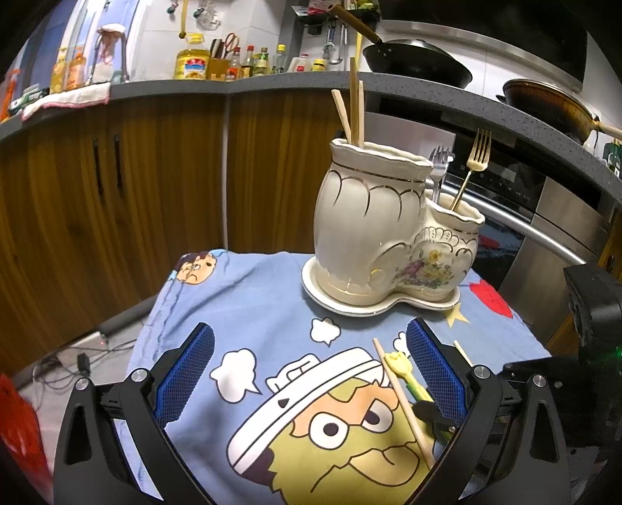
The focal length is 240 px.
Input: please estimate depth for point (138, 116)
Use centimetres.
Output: Roughly 43.1 cm.
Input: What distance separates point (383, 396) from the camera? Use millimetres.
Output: Roughly 157 mm.
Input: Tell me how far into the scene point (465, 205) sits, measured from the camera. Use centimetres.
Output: Roughly 22.2 cm.
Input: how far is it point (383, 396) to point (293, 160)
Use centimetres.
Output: Roughly 56.7 cm.
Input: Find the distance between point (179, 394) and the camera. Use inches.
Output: Roughly 2.8 in.
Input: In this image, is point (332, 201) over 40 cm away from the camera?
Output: No.
